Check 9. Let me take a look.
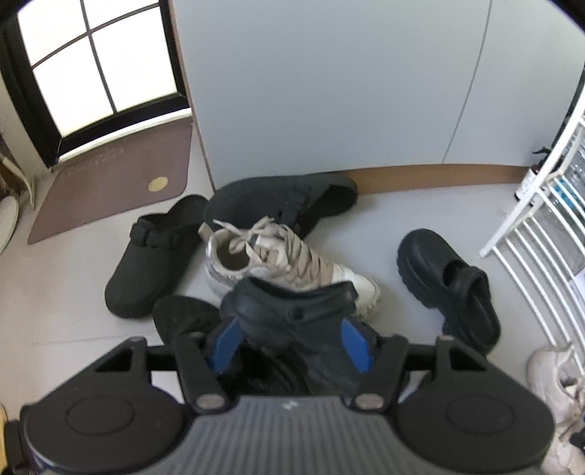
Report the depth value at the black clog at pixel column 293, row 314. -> roughly 293mm
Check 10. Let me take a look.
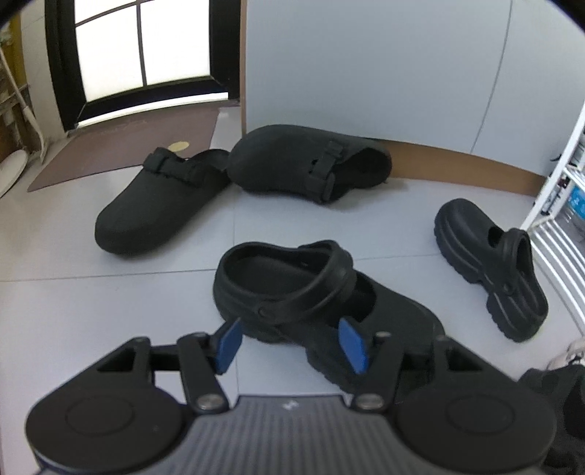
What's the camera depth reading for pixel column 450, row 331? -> roughly 297mm
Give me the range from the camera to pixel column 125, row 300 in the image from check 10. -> roughly 296mm
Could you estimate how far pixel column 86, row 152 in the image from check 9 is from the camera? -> roughly 736mm
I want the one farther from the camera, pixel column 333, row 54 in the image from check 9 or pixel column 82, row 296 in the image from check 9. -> pixel column 82, row 296 in the image from check 9
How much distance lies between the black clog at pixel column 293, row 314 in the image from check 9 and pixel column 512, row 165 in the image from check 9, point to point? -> roughly 771mm
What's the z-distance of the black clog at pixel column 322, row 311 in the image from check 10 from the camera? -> roughly 207mm
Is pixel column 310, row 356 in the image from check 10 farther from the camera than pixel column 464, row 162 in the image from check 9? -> no
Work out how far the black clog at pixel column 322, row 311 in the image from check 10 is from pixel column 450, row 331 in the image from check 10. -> roughly 210mm
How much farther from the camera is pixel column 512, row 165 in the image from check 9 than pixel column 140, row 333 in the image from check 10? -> 286mm
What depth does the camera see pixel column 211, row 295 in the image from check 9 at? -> roughly 447mm
